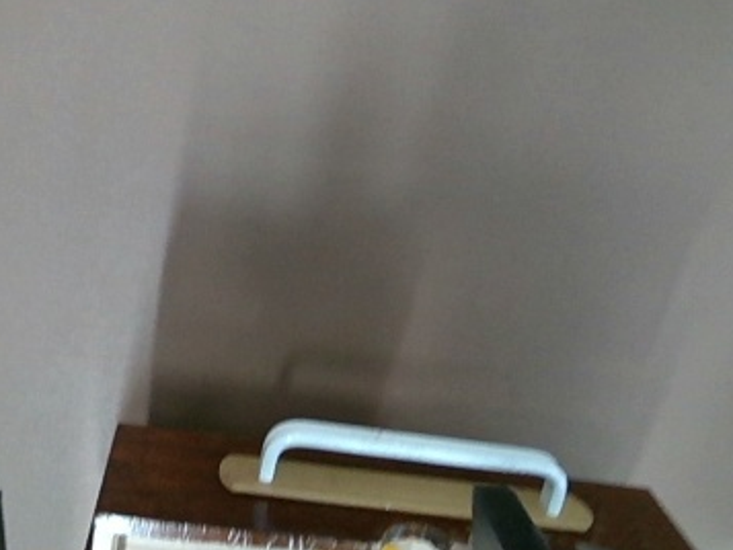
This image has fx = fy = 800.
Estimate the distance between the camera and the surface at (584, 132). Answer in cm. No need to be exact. Looks like 52 cm.
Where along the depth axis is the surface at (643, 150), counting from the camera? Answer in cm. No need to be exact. 53 cm or so.
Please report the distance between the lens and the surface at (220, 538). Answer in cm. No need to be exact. Depth: 38 cm.
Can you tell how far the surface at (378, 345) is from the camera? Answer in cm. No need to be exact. Depth: 57 cm.
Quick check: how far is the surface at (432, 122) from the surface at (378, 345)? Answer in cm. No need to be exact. It's about 16 cm.
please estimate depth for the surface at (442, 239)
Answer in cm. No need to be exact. The camera is 54 cm from the surface at (442, 239).
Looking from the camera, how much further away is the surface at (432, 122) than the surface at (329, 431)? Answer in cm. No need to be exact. The gap is 9 cm.
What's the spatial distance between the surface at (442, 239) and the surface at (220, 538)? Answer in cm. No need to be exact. ~25 cm
